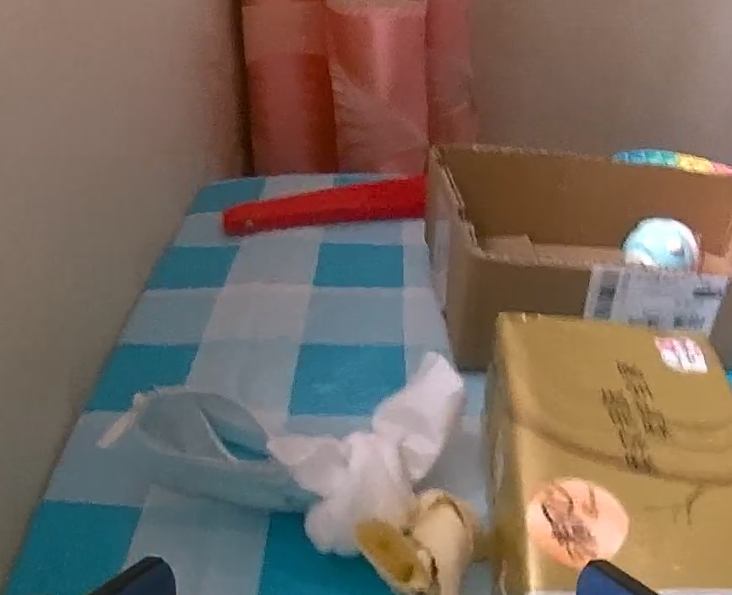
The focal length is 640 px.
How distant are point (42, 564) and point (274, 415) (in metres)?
0.124

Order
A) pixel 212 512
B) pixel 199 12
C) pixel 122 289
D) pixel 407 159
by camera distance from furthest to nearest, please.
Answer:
1. pixel 407 159
2. pixel 199 12
3. pixel 122 289
4. pixel 212 512

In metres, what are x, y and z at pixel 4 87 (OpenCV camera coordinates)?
(-0.146, -0.093, 0.221)

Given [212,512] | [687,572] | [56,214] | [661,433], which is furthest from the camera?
[56,214]

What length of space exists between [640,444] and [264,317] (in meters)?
0.224

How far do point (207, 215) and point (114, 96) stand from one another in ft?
0.488

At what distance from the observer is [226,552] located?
220 mm

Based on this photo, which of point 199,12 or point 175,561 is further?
point 199,12

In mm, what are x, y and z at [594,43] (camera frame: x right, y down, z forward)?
(410, -484, 1053)

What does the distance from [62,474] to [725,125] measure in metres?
1.286

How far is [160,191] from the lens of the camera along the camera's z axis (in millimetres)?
417

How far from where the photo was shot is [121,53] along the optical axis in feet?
1.104

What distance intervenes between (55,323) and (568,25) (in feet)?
3.446

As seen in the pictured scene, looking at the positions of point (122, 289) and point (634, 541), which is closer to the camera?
point (634, 541)

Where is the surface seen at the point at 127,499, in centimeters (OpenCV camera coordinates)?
(-10.1, 8.1, 24.2)

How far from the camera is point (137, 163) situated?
0.374 m

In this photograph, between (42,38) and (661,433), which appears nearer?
(661,433)

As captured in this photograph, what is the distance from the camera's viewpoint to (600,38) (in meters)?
1.045

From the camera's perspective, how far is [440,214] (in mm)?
346

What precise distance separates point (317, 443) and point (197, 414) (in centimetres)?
5.3

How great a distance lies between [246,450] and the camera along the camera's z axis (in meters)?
0.227

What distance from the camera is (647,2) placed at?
0.997 meters

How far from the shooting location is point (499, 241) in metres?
0.400
